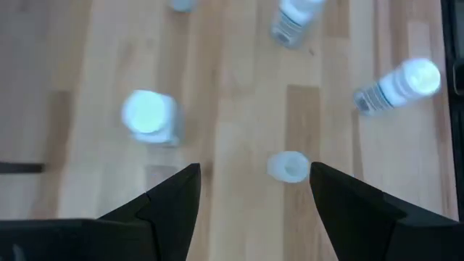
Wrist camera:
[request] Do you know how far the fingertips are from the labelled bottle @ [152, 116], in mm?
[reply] about 131 mm
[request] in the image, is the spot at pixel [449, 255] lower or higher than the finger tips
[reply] lower
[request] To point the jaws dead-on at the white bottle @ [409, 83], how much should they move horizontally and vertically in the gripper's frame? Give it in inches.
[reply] right: 6.5 in; up: 0.9 in
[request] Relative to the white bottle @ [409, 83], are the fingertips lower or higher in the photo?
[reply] lower
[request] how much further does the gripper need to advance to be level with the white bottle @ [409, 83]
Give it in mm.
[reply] about 140 mm
